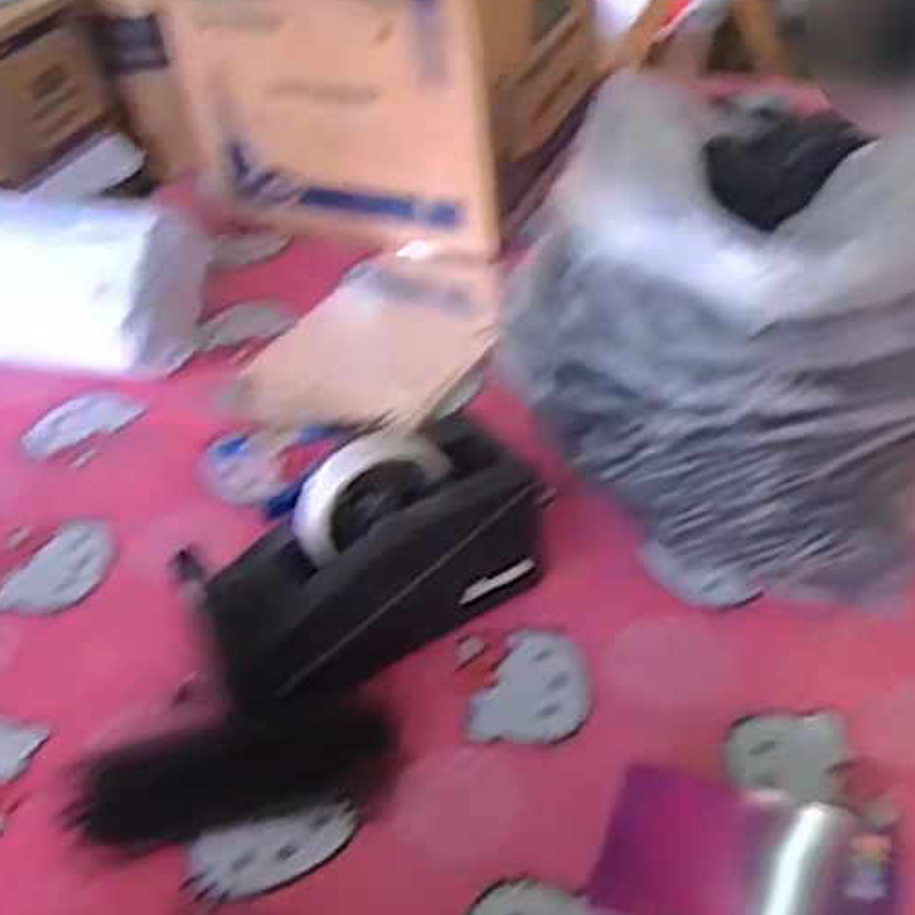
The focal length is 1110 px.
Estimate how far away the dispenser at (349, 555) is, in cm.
61.4
